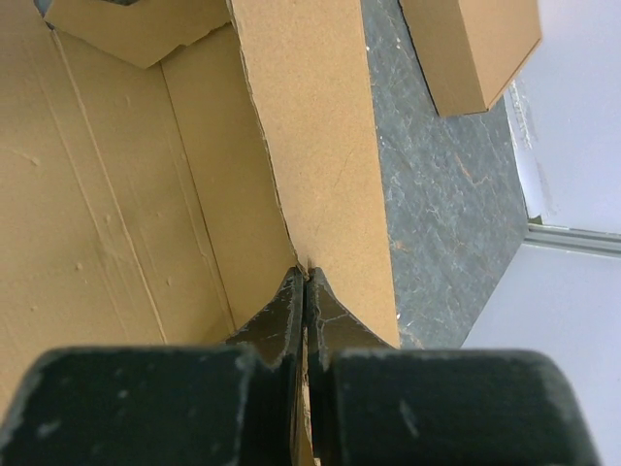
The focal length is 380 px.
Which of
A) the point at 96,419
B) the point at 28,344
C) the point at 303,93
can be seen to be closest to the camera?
the point at 96,419

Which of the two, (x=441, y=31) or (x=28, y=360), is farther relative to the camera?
(x=441, y=31)

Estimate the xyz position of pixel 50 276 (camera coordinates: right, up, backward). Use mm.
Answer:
(-166, -27, -240)

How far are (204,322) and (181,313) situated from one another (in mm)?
23

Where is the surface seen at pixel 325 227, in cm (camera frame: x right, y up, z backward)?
(0.6, 0.3, -14.5)

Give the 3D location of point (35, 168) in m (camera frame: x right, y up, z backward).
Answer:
(-0.166, 0.040, -0.226)

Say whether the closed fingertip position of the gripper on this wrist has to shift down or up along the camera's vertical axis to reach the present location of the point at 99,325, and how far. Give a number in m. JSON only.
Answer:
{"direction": "down", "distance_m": 0.047}

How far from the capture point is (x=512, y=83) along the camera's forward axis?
0.589m

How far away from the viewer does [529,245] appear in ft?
2.512

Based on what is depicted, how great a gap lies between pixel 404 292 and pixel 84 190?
0.383 metres

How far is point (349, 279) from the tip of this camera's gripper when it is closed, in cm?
2.3

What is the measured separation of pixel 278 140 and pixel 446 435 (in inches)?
4.16

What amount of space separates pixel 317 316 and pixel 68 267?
0.220m

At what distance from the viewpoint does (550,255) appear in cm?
72.7

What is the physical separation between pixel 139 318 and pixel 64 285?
0.185ft

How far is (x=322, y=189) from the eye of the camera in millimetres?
140

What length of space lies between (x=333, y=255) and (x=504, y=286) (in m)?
0.672

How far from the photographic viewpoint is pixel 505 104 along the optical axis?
60.6 centimetres

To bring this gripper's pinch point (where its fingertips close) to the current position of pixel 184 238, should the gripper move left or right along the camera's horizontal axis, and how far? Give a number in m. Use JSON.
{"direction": "left", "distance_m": 0.095}

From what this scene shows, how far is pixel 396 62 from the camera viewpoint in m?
0.424

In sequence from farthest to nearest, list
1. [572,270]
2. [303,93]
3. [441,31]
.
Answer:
[572,270] > [441,31] > [303,93]

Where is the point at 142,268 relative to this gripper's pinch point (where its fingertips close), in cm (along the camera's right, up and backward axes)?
(-12.1, -0.8, -12.7)

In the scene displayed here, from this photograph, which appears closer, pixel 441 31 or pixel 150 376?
pixel 150 376

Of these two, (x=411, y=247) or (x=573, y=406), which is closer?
(x=573, y=406)

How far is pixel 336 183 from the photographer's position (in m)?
0.145

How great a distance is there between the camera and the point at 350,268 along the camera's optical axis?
161 mm

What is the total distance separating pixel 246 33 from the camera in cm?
11.0
